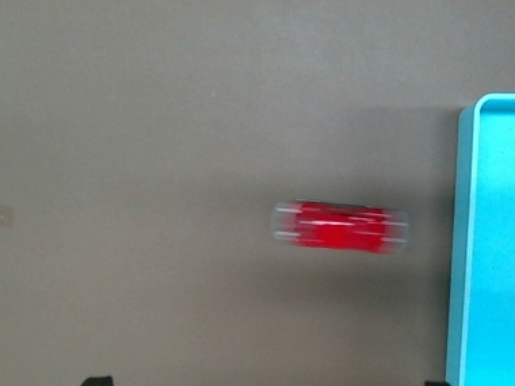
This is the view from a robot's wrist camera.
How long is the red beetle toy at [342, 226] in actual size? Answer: 13.5 cm
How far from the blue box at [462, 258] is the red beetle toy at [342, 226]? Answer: 11.3 cm
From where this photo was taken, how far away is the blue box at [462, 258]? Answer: 47.3 cm
